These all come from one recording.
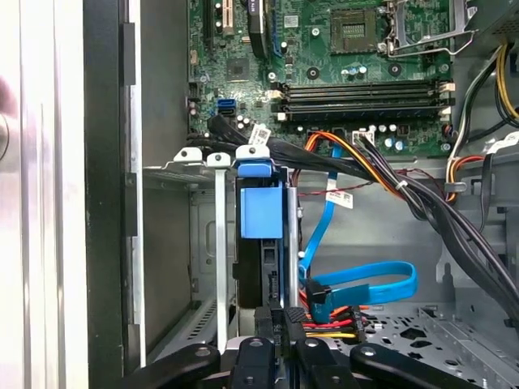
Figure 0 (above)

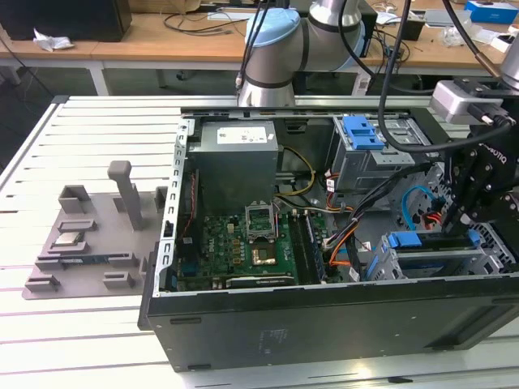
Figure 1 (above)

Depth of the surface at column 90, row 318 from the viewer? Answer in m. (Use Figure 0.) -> 0.156
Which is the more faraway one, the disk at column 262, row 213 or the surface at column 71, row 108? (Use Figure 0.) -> surface at column 71, row 108
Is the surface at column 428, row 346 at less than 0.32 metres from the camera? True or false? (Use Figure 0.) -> True
